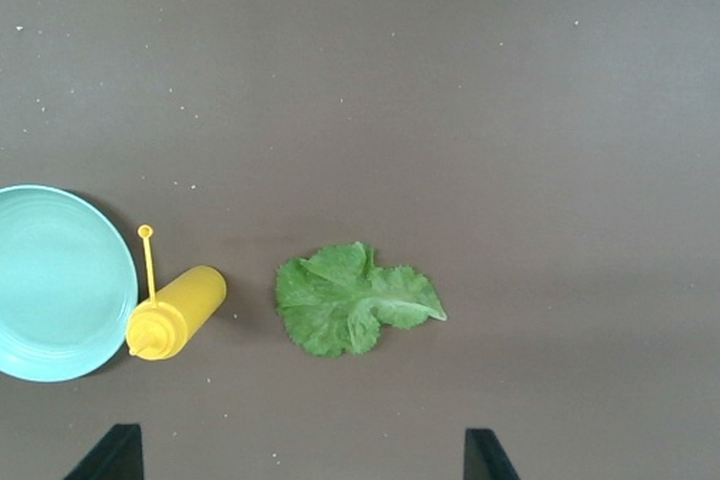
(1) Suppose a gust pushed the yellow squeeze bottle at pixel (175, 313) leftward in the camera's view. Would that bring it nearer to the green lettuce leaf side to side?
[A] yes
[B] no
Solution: [B] no
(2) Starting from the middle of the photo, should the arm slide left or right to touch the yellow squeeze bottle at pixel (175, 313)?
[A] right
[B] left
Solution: [B] left
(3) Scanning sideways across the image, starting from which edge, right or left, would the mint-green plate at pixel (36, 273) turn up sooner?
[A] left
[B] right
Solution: [A] left
